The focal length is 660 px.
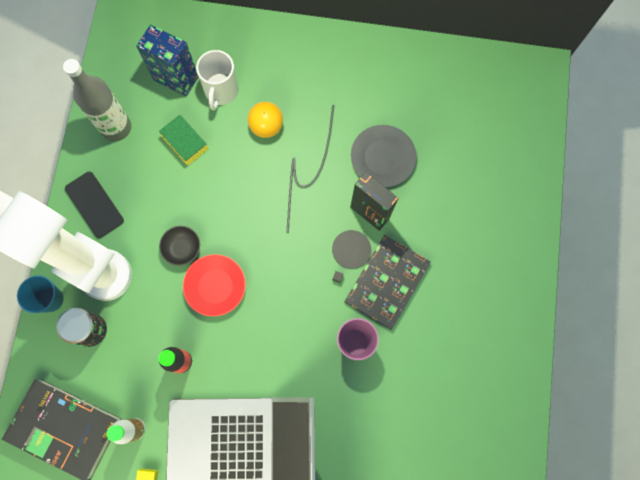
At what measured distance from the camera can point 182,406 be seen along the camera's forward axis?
1.427m

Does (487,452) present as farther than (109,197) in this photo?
No

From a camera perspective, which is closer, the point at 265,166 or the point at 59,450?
the point at 59,450

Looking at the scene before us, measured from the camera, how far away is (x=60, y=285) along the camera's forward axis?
4.907 feet

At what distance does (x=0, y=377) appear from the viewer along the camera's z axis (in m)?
2.046

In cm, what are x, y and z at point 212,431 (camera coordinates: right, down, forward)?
(-23.1, 41.2, 141.4)

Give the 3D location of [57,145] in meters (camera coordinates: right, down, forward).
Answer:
(-0.887, -0.319, 2.222)

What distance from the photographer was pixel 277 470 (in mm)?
1366

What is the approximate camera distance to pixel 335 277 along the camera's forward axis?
148.7 cm

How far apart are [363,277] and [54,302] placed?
678mm

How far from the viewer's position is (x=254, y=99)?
5.266ft

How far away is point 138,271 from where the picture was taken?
150.5 centimetres

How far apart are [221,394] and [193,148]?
56.7 centimetres

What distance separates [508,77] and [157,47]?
2.768ft

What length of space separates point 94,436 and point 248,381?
0.340 meters

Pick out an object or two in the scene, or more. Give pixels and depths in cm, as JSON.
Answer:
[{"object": "cup", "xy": [39, 295], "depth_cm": 148.4}]

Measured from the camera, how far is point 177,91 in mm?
1600
